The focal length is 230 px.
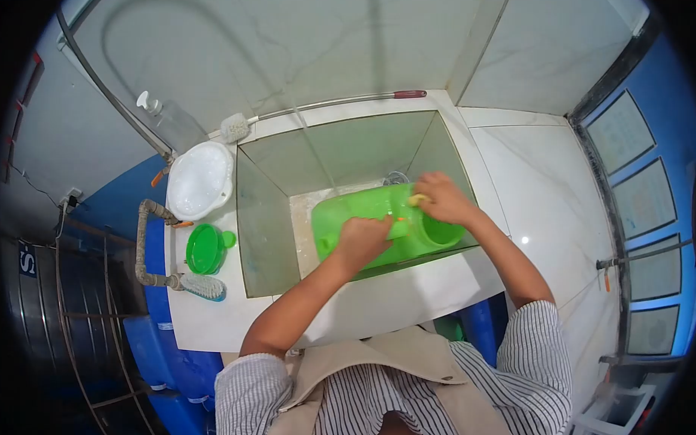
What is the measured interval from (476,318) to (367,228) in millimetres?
650

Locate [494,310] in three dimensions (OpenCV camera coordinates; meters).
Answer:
(0.523, 0.337, 0.668)

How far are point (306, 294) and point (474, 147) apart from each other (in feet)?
1.840

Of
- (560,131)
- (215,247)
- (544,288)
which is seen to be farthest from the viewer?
(560,131)

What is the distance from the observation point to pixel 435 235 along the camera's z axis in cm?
57.7

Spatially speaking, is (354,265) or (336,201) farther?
(336,201)

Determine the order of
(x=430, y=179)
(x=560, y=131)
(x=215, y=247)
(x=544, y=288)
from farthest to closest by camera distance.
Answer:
(x=560, y=131) → (x=215, y=247) → (x=430, y=179) → (x=544, y=288)

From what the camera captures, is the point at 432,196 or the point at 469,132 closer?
the point at 432,196

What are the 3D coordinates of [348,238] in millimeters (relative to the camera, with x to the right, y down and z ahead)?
(1, 35, 380)

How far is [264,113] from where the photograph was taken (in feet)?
1.913

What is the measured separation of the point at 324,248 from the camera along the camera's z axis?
419 mm

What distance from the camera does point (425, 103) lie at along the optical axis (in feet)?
1.920

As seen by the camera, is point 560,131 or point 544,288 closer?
point 544,288

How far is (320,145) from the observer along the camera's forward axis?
699 mm

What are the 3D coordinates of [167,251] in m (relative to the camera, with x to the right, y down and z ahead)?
(-0.499, 0.095, 0.494)

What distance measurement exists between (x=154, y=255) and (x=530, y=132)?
4.061 ft

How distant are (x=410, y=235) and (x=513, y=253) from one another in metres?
0.220

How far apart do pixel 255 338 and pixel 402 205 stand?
37.4 centimetres

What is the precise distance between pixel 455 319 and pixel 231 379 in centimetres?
101.4

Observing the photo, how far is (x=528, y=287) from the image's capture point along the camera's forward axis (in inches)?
10.80

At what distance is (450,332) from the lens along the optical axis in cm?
91.0

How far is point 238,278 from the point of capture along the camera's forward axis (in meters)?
0.480

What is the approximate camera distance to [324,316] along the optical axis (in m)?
0.451
